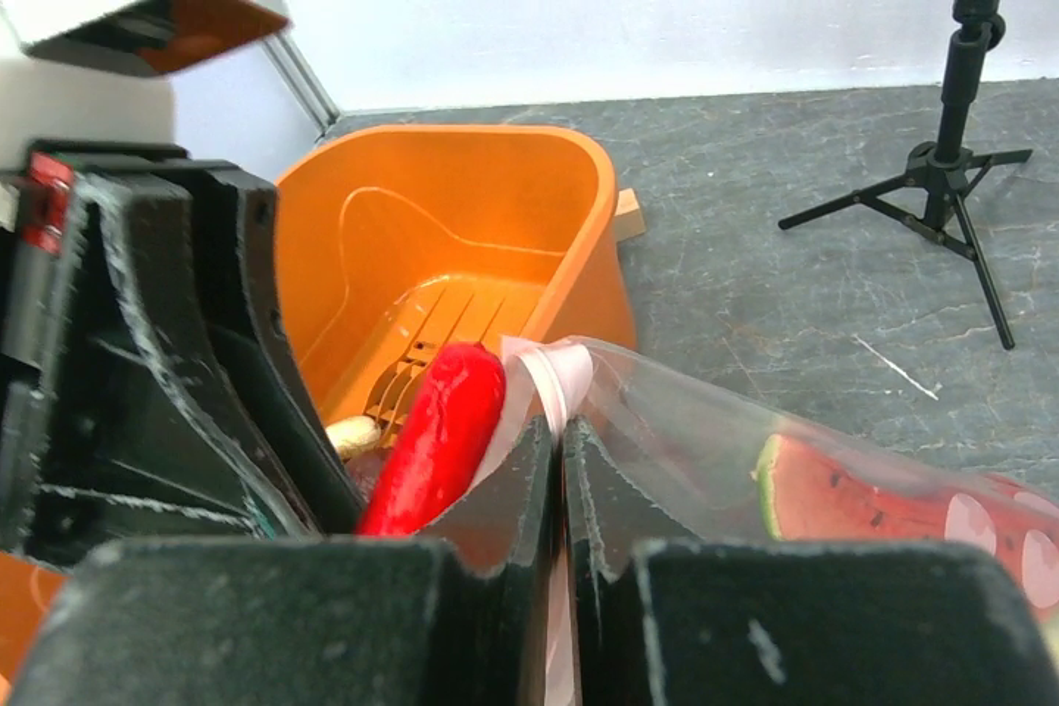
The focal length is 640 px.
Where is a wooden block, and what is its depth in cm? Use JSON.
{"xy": [630, 221], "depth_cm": 54.7}
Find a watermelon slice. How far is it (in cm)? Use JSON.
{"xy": [928, 514], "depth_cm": 33.0}
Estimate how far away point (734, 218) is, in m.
0.535
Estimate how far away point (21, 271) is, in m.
0.135
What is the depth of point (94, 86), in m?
0.142
